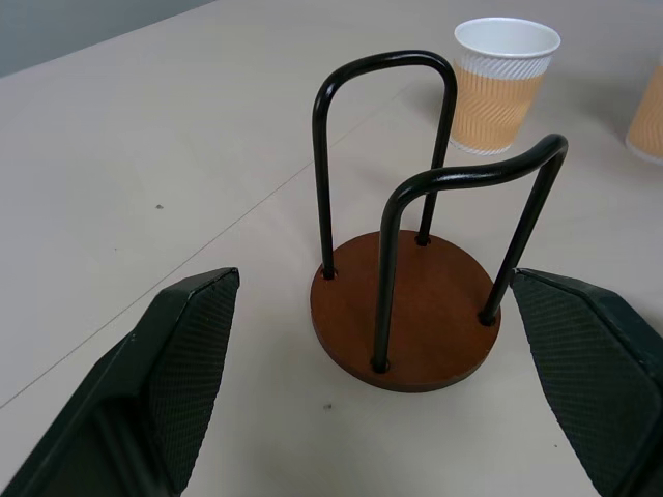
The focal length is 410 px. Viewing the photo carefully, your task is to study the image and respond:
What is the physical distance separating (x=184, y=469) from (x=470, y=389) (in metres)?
0.17

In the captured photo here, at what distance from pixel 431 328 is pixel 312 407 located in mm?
74

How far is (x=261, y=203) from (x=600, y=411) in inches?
10.48

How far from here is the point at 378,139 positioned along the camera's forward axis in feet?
1.18

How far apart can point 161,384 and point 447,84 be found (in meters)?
0.17

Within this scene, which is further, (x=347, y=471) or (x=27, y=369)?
(x=27, y=369)

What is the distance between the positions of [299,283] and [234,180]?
12.1 centimetres

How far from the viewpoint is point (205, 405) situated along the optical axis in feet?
0.27

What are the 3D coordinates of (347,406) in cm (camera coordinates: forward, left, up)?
(20.2, -0.8, -7.7)

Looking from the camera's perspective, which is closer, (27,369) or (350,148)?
(27,369)

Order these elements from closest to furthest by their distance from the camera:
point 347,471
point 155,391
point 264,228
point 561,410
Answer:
point 155,391
point 561,410
point 347,471
point 264,228

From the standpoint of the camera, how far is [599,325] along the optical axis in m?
0.07

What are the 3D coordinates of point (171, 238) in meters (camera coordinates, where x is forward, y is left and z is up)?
(0.290, 0.113, 0.009)

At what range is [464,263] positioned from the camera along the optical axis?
0.25 metres

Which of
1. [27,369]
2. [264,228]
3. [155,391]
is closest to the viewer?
[155,391]

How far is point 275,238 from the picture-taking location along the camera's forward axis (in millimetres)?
284

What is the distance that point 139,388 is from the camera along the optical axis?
58 mm

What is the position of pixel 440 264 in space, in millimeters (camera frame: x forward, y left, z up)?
(248, -66, -8)

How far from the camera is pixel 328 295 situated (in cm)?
23.8

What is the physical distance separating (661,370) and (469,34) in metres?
0.32

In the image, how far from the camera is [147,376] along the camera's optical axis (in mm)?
60

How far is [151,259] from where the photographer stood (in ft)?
0.91

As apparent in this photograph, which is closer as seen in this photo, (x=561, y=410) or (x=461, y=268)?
(x=561, y=410)
